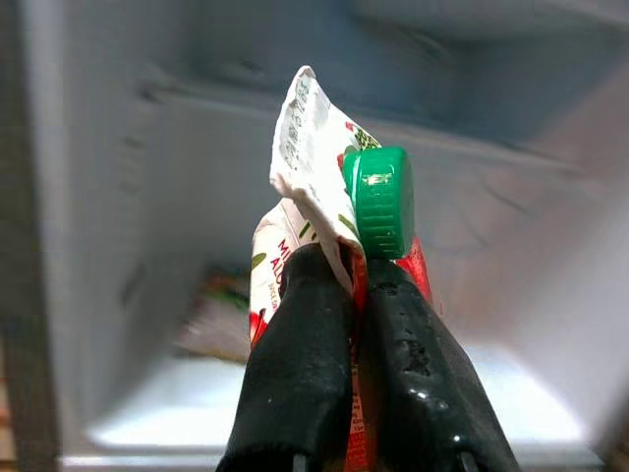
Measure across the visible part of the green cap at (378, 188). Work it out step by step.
True size ≈ 2.5 cm
Edges: (375, 149), (386, 258)
Size in the image = √((386 - 375)² + (258 - 149)²) = 110 px
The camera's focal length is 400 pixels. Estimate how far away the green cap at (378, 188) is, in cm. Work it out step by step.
Distance from the camera = focal length × true size / size in the image = 400 × 2.5 / 110 = 9.1 cm
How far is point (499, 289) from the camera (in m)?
0.389
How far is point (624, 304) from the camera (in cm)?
26.8
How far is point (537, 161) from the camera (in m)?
0.348
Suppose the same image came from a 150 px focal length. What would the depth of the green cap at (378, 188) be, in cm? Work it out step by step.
Distance from the camera = focal length × true size / size in the image = 150 × 2.5 / 110 = 3.4 cm
